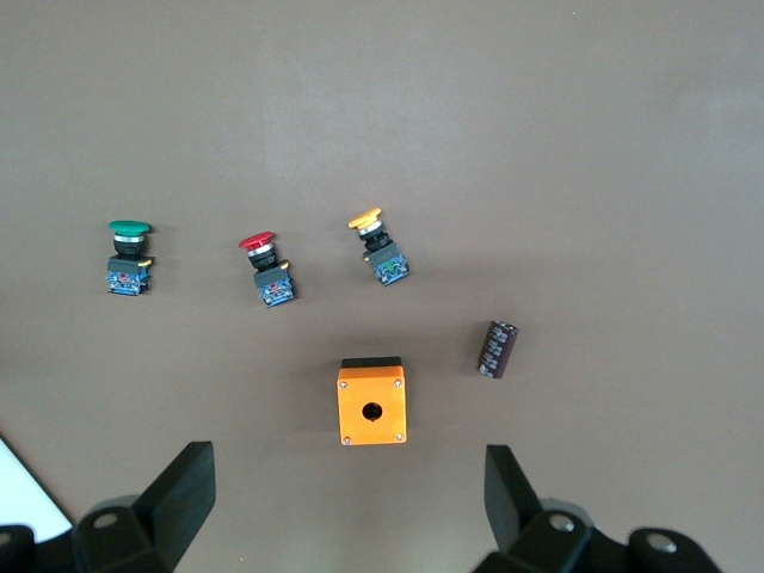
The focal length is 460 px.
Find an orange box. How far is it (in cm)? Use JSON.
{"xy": [370, 382], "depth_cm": 49.1}
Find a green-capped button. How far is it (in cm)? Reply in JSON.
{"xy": [123, 227], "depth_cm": 49.2}
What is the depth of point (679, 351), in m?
0.557
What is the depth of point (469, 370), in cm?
55.8
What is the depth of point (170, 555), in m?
0.121
